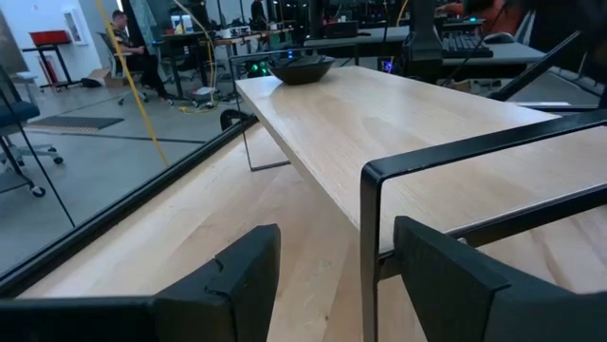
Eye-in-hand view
The rail at <446, 157> is the target. Which way does the dark dish at <302, 68> have to move in the image to reach it, right or left? -> Right.
quick depth q: does the rail at <446, 157> need to go farther from the cam or closer to the cam to get to the dark dish at <302, 68>? -> Farther.
With the dark dish at <302, 68> as the fixed target, is the rail at <446, 157> moved down or up in the image? -> Up.
